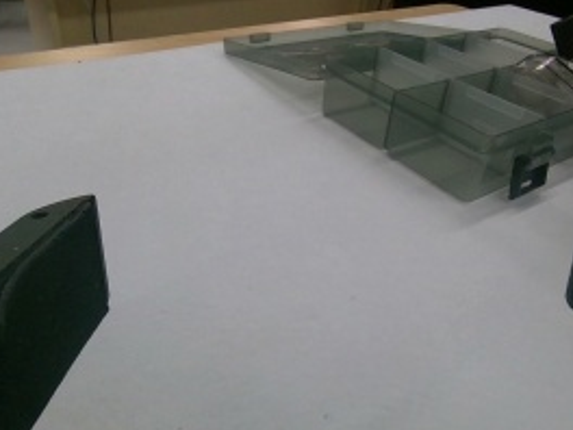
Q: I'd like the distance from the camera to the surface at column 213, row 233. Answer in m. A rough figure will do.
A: ~0.21 meters.
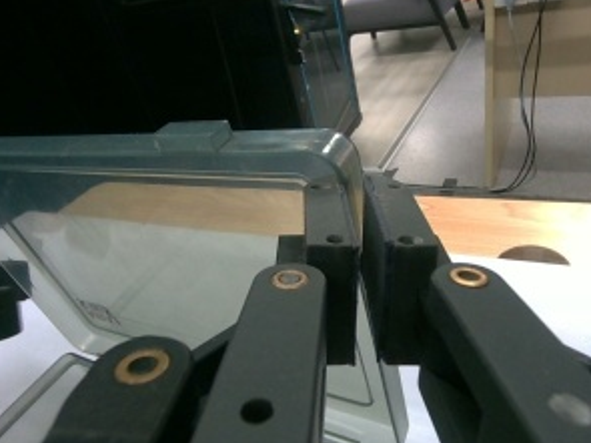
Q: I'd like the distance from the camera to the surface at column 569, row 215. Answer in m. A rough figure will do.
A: ~0.33 meters.
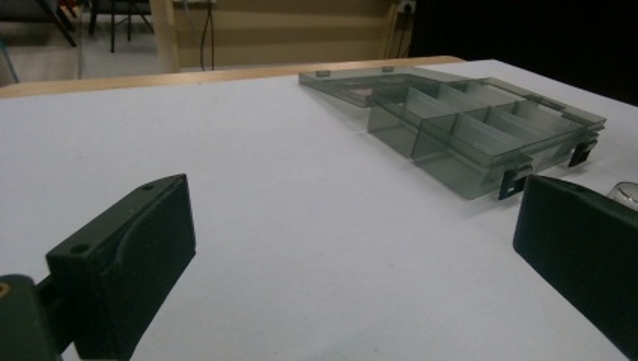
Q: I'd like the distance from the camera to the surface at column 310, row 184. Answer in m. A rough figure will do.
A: ~0.24 meters.
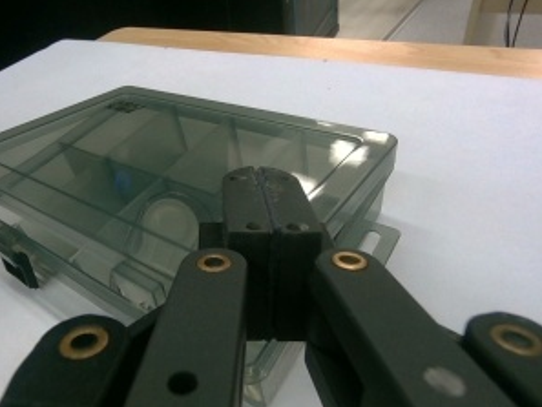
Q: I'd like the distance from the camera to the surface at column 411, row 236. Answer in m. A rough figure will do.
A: ~0.21 meters.
